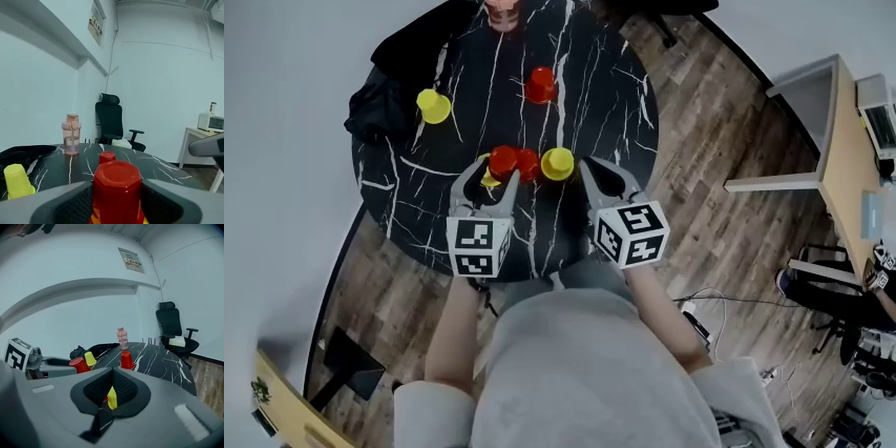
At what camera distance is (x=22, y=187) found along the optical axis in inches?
6.30

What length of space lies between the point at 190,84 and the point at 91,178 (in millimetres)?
1961

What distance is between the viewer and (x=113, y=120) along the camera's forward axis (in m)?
1.568

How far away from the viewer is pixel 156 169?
0.351 meters

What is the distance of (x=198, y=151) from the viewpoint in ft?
0.396

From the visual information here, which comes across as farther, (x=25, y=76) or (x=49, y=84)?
(x=49, y=84)

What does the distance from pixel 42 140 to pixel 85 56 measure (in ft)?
3.032

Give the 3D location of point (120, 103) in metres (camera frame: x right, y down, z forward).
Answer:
(0.134, -0.136, 1.760)

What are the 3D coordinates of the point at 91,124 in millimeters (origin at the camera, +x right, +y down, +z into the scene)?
(-265, 169, 1373)

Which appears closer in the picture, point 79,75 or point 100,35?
point 79,75

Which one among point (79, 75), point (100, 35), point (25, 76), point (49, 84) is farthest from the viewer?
point (100, 35)

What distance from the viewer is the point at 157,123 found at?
1.646 metres

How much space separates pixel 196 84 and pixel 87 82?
5.642 feet

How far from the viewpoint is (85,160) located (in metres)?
0.402

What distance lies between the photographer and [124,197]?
0.273ft

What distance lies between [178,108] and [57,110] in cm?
170.7

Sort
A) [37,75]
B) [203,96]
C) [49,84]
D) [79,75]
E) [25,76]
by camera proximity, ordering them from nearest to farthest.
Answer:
[25,76] < [37,75] < [49,84] < [79,75] < [203,96]

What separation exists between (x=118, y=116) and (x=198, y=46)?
1939mm

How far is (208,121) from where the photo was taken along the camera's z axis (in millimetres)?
1240

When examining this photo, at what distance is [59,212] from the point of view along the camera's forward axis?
1.86 inches

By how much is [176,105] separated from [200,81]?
62.3 cm

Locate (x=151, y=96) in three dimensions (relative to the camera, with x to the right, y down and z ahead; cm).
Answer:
(63.7, -26.5, 165.3)
